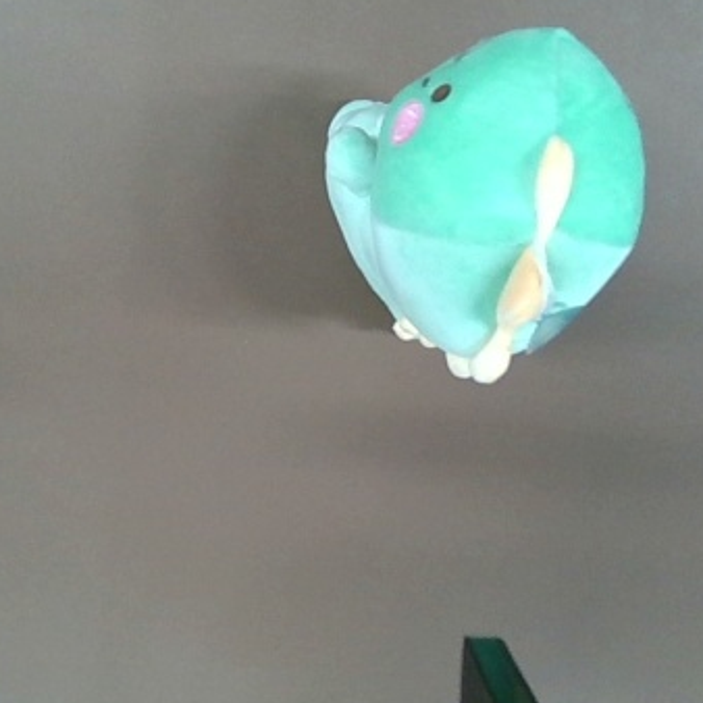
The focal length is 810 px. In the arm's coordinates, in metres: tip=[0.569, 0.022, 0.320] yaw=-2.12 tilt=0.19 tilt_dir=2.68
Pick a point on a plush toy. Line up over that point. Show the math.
Plush toy: pixel (485, 188)
Where the gripper would land: (251, 298)
Error right in the picture ≈ 0.085 m
Error up in the picture ≈ 0.079 m
Picture right, in the arm's axes = (cos(yaw), sin(yaw)) = (cos(-2.12), sin(-2.12)) = (-0.522, -0.853)
Picture up, in the arm's axes = (-sin(yaw), cos(yaw)) = (0.853, -0.522)
Move = error right × picture right + error up × picture up = 0.085 × (-0.522, -0.853) + 0.079 × (0.853, -0.522) = (0.023, -0.114) m
Target = tip + move = (0.569, 0.022) + (0.023, -0.114) = (0.592, -0.092) m
Distance to move = √(0.023² + (-0.114)²) = 0.116 m
Lined up to begin with (within 0.02 m)? 0.116 ≥ 0.02, so no
